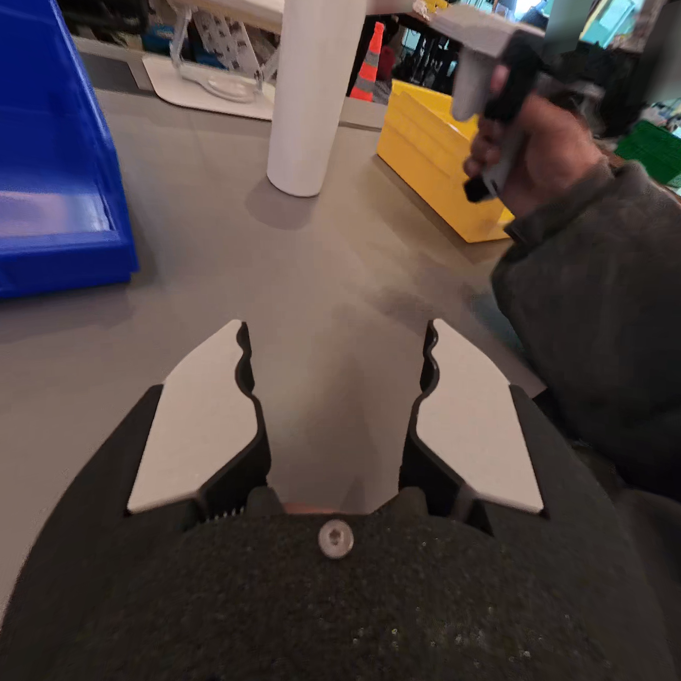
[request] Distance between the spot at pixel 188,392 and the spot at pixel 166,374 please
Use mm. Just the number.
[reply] 128
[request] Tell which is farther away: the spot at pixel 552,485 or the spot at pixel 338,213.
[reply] spot at pixel 338,213
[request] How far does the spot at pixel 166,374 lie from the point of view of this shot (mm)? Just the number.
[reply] 190
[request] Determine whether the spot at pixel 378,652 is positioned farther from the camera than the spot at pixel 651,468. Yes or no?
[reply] No.
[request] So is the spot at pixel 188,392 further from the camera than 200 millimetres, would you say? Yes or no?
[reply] No.
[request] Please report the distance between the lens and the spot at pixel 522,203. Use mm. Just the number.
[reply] 276
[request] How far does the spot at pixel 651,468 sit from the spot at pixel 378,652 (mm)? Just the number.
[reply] 341
